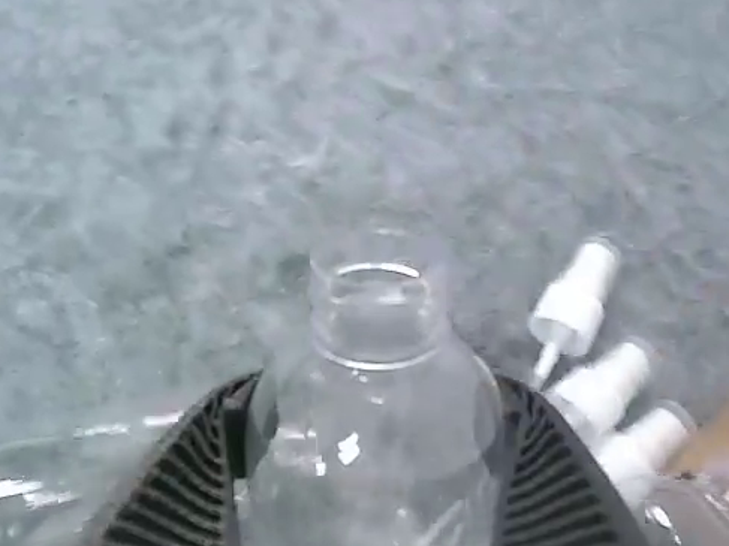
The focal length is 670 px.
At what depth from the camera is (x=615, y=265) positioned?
0.839 ft

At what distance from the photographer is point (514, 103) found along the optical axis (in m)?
0.276

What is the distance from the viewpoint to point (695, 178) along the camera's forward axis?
274mm

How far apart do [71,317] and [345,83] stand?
13.5cm

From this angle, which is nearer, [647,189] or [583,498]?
[583,498]

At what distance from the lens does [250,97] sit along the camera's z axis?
0.269 metres

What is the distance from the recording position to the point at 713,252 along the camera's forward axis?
0.264m

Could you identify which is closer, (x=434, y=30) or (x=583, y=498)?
(x=583, y=498)

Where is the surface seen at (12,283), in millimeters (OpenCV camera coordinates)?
(-121, 4, 241)

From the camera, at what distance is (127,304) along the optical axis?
0.789 ft

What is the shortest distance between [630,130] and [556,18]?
0.197 ft

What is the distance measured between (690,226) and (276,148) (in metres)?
0.168

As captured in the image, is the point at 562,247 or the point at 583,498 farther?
the point at 562,247

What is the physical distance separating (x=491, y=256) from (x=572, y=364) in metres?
0.050

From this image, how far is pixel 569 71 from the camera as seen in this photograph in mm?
284

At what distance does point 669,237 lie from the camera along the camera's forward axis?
10.40 inches

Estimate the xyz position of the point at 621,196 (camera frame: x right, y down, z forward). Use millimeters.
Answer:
(104, -31, 267)

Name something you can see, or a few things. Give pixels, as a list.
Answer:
- gripped clear plastic bottle [371, 434]
